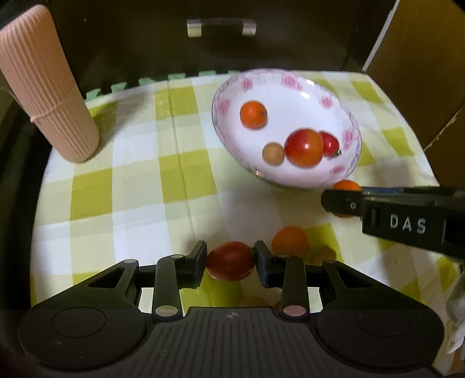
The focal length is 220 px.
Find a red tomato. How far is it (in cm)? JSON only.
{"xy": [230, 261], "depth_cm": 13.7}
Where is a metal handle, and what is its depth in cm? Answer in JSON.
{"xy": [194, 25], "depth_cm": 20.9}
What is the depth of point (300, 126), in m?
0.262
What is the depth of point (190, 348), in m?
0.045
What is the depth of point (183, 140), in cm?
24.5
